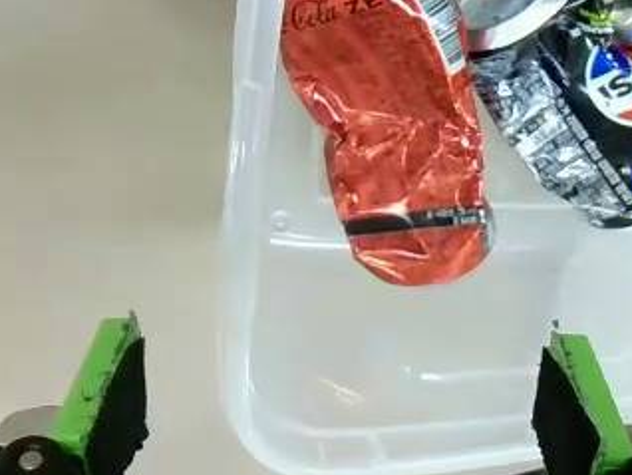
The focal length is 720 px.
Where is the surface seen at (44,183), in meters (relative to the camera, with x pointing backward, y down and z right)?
(-0.340, -0.025, -0.135)

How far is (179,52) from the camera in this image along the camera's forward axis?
332 millimetres

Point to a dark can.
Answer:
(561, 106)

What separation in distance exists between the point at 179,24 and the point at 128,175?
0.263ft

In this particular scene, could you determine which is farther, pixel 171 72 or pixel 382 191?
pixel 171 72

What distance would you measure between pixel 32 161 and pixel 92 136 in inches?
1.29

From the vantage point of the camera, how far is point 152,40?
326 millimetres

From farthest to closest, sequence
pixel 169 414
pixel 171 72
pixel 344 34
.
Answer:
1. pixel 169 414
2. pixel 171 72
3. pixel 344 34

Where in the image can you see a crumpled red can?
(392, 128)

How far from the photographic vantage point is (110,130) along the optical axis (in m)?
0.34

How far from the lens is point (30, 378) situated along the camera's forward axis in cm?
38.6

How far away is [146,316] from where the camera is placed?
1.281 ft

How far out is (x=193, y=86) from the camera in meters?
0.34

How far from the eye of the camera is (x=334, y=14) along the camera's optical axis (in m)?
0.22

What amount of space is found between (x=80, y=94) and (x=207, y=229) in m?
0.10

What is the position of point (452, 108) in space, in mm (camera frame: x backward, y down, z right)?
(-234, -43, 46)

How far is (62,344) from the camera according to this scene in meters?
0.38

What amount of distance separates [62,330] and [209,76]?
162 millimetres

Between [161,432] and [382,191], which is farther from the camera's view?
[161,432]
